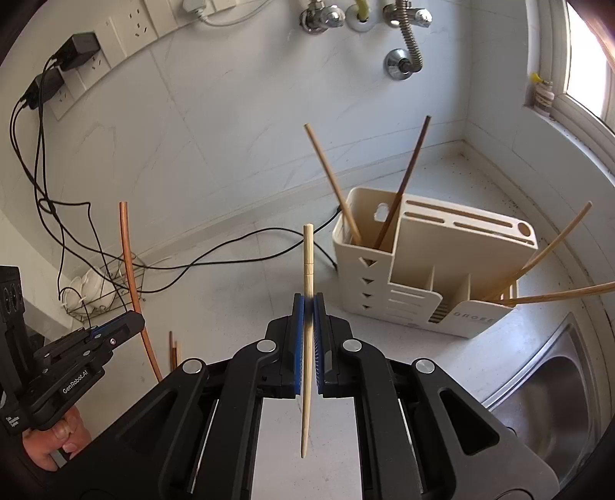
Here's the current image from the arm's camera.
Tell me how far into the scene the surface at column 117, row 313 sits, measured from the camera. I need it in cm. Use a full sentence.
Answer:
The surface at column 117, row 313 lies at roughly 41.1 cm from the camera.
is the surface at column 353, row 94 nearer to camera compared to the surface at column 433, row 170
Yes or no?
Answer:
Yes
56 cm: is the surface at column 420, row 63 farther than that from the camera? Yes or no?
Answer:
No
